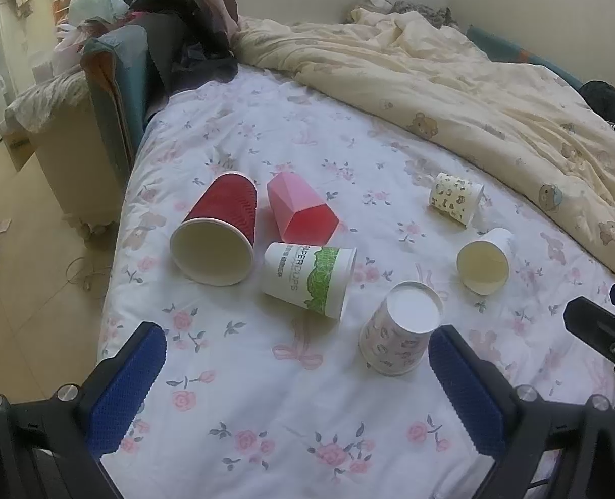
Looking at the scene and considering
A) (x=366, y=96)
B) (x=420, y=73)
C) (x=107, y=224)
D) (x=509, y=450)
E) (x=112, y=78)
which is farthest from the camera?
(x=107, y=224)

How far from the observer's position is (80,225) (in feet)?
2.908

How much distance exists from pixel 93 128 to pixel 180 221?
0.501m

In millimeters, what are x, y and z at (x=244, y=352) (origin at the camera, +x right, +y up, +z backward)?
(-56, -94, -266)

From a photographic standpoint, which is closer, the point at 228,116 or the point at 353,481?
the point at 353,481

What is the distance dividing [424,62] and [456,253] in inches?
29.37

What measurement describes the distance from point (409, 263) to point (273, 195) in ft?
0.605

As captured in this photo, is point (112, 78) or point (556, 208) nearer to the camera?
point (112, 78)

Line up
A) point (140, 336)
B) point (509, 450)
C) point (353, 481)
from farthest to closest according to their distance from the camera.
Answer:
1. point (353, 481)
2. point (140, 336)
3. point (509, 450)

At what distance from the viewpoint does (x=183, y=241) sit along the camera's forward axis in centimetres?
28.4

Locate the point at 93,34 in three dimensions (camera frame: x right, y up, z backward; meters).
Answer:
(-0.560, 0.564, -0.522)

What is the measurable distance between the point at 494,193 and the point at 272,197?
1.251 ft

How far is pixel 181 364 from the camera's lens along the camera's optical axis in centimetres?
24.9

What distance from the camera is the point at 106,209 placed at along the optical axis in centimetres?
82.2

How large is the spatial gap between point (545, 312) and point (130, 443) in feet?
1.560

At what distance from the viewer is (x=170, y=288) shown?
29.6 cm

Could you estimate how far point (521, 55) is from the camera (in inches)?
35.60

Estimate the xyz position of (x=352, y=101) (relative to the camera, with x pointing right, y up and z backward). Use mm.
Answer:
(103, 334, -643)

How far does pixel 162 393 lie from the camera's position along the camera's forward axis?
21.9 centimetres

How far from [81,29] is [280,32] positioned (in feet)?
2.005

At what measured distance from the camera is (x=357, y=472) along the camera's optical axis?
0.200 meters

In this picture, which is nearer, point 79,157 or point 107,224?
point 79,157

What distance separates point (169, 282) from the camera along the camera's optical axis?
30.0 cm
